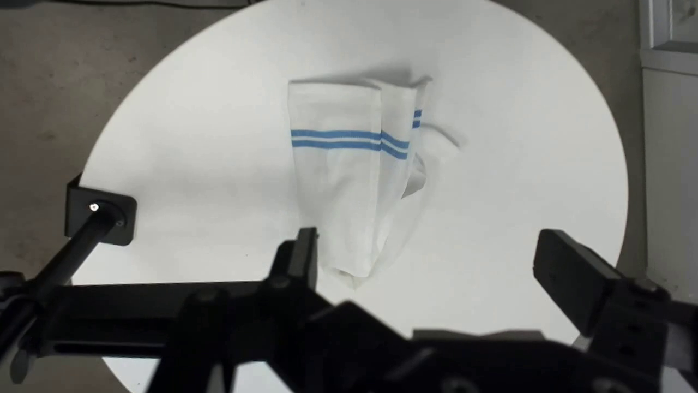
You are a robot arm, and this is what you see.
<question>Distance of the point at x=637, y=135 relative to the point at x=332, y=338?
Options: 453 mm | 231 mm | 1746 mm | 890 mm</question>
<answer>1746 mm</answer>
<question>Between the point at x=332, y=338 and the point at x=534, y=132, which is nearer the lens?
Options: the point at x=534, y=132 | the point at x=332, y=338</question>
<answer>the point at x=332, y=338</answer>
<question>From the camera, how far is the point at x=637, y=135?
Options: 2835 mm | 1459 mm | 751 mm | 5507 mm</question>
<answer>1459 mm</answer>
<question>What distance is there between the point at x=534, y=132 and the point at x=512, y=42?
Options: 205 mm | 136 mm | 91 mm</question>
<answer>136 mm</answer>
<question>Work out how far the point at x=91, y=165 is from the camera's viewpoint.
Options: 262 mm | 2140 mm | 1062 mm | 527 mm</question>
<answer>527 mm</answer>
